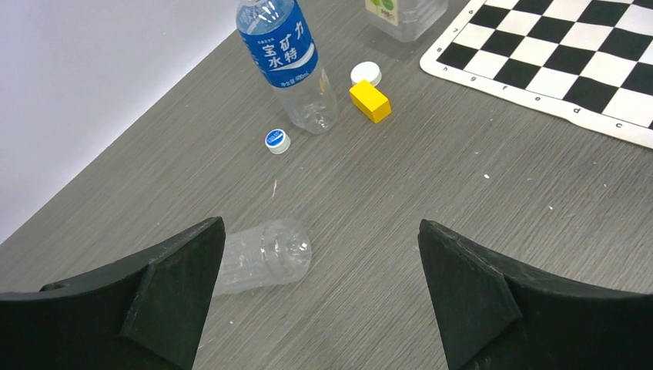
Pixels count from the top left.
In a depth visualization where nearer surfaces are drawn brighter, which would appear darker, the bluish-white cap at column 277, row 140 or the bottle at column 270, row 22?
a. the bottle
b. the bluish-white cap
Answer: b.
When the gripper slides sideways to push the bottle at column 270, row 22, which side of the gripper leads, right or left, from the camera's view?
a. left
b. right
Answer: a.
